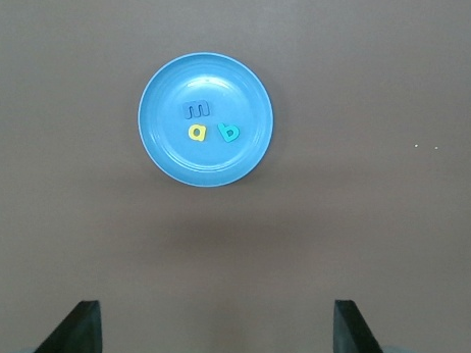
**Question:** Give me the width of the blue plate at pixel column 205, row 109, please. Give it in centimetres. A rough figure will do. Just the number.
**Answer:** 20

